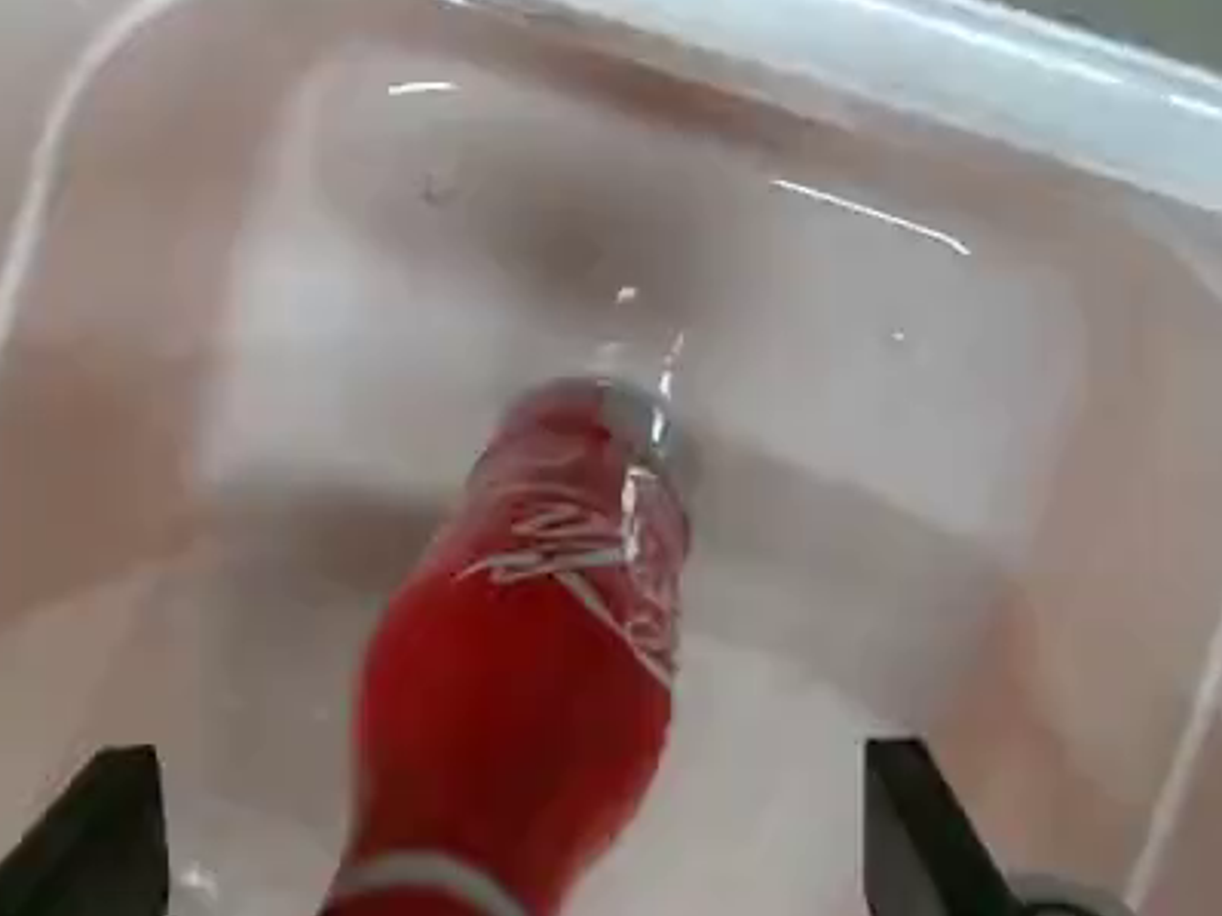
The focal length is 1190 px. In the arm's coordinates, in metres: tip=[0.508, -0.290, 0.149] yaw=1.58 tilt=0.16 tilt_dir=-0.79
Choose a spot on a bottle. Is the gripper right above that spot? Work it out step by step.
Bottle: pixel (512, 709)
Where the gripper would land: (536, 706)
Offset right in the picture ≈ -0.004 m
Offset up in the picture ≈ -0.001 m
Picture right, in the arm's axes = (cos(yaw), sin(yaw)) = (cos(1.58), sin(1.58)) = (-0.009, 1.000)
Picture up, in the arm's axes = (-sin(yaw), cos(yaw)) = (-1.000, -0.009)
Move = offset right · picture right + offset up · picture up = -0.004 · (-0.009, 1.000) + (-0.001) · (-1.000, -0.009) = (0.001, -0.004) m
New position = tip + move = (0.508, -0.290) + (0.001, -0.004) = (0.509, -0.294) m
Length of the move = √(0.001² + (-0.004)²) = 0.004 m
Lined up (within 0.02 m)? 0.004 < 0.02, so yes
